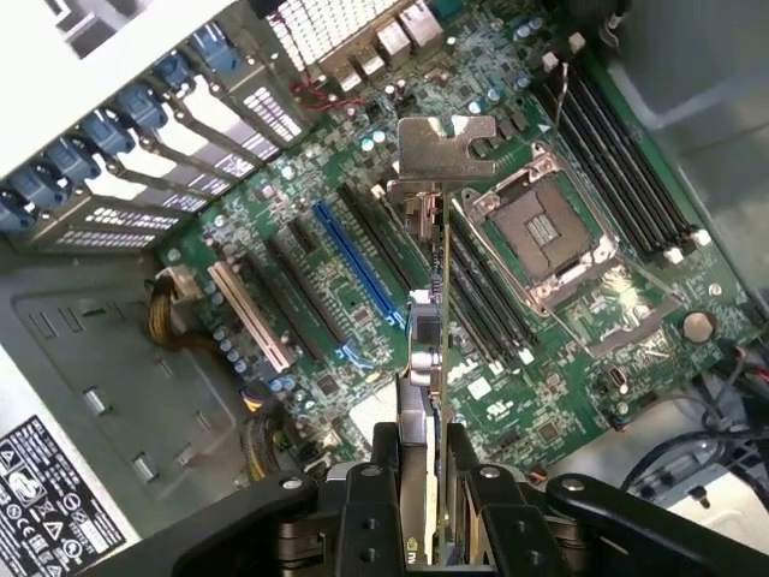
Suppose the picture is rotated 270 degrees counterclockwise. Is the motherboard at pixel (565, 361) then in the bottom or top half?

bottom

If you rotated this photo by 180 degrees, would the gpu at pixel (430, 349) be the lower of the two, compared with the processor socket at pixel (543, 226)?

no

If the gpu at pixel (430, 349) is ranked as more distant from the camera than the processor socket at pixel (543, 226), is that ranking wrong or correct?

wrong

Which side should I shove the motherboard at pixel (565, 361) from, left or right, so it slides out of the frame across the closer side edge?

left

